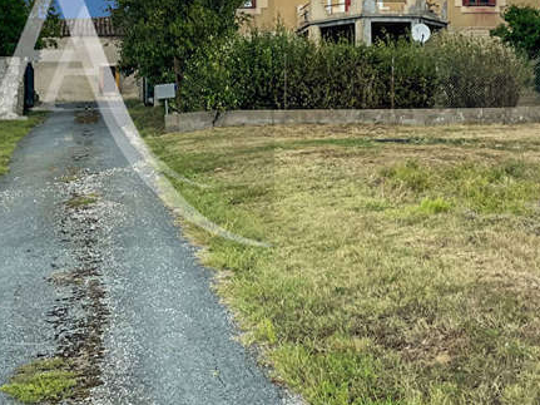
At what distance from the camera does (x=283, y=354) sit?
533 centimetres

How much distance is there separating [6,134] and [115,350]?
17534 mm

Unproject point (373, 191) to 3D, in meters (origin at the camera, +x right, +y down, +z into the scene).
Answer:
(1.35, -0.19, 10.73)

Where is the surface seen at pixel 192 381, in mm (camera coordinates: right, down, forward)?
(-506, 1110, 4939)

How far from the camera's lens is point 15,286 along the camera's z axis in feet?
22.3

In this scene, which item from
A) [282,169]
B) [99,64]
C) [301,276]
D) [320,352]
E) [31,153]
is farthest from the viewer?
[99,64]

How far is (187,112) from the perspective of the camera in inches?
854

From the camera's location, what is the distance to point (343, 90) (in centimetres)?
2166

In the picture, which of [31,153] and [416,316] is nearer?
[416,316]

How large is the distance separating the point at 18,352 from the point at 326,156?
30.7 feet

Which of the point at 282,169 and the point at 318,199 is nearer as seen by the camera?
the point at 318,199

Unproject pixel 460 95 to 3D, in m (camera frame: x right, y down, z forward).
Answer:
(5.31, -3.13, 22.87)

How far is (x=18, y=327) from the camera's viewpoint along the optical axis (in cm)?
571

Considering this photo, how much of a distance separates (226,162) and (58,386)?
375 inches

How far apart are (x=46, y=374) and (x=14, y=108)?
78.3ft

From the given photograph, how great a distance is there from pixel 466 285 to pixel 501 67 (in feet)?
57.1

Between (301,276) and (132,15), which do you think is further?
(132,15)

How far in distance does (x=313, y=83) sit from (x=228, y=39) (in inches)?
117

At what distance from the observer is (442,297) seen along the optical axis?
6373mm

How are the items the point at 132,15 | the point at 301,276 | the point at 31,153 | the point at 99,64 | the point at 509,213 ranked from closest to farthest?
the point at 301,276 < the point at 509,213 < the point at 31,153 < the point at 132,15 < the point at 99,64

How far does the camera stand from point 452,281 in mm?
6771

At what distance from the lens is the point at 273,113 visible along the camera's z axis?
2059 centimetres

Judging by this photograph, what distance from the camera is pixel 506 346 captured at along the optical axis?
5.40 metres
